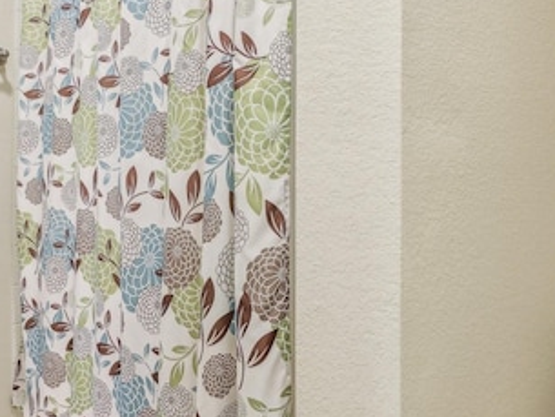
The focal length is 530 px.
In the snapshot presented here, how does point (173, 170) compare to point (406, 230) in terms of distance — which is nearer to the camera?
point (406, 230)

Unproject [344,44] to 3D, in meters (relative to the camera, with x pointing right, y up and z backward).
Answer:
(0.09, 0.23, -0.74)

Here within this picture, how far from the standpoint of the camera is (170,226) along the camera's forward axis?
119 cm

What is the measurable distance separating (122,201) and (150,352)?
39cm

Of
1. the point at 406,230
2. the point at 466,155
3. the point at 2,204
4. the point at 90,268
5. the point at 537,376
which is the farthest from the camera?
the point at 2,204

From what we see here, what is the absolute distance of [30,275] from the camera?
1858 mm

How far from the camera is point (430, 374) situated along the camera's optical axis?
2.51 feet

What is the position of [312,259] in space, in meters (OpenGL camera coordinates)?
(0.05, -0.07, -0.81)

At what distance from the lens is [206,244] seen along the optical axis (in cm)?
110

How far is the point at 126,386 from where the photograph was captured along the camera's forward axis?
1.41m

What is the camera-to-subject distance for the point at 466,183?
0.83m

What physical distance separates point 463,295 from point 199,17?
30.6 inches

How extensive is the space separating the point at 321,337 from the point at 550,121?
2.17ft

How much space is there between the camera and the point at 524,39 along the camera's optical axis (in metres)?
0.98

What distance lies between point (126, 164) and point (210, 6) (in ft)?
1.59

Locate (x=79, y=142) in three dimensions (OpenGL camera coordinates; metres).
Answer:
(-0.62, 0.20, -1.56)

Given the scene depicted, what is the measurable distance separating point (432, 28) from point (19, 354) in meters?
1.90

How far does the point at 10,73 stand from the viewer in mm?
1897

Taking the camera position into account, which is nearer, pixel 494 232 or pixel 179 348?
pixel 494 232

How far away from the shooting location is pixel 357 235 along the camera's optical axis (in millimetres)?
744

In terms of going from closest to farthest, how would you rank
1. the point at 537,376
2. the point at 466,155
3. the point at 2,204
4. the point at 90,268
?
the point at 466,155 → the point at 537,376 → the point at 90,268 → the point at 2,204

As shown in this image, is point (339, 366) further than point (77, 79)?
No

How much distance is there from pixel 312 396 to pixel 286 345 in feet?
0.58
